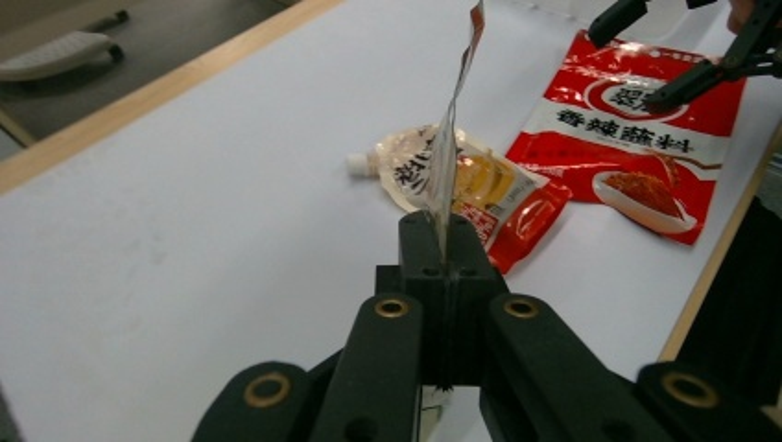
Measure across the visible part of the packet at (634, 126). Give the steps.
Physical span ≈ 15.9 cm
Edge pixels: (546, 91), (722, 161)
Span in the image = √((722 − 546)² + (161 − 91)²) = 189 px
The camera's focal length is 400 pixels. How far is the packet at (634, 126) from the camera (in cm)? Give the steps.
Distance from the camera = focal length × physical span ÷ span in the image = 400 × 15.9 ÷ 189 = 33.7 cm
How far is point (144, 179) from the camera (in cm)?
36.9
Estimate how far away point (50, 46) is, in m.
1.502
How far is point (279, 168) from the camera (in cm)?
36.5
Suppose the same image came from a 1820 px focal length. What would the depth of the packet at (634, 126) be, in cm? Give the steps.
Distance from the camera = focal length × physical span ÷ span in the image = 1820 × 15.9 ÷ 189 = 153.1 cm
